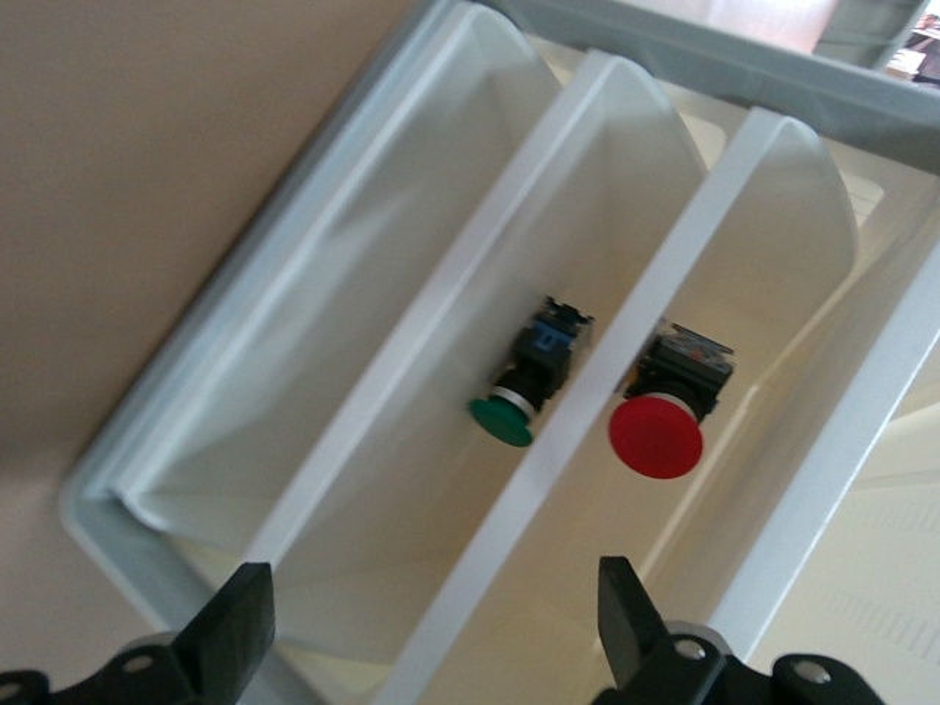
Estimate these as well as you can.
What's the distance to the button @ (657, 436) from the camera position? (Unit: millimetres) Answer: around 245 mm
Given the wrist camera frame, should the end effector be moved up or down to point directly at the button @ (657, 436)? Answer: up
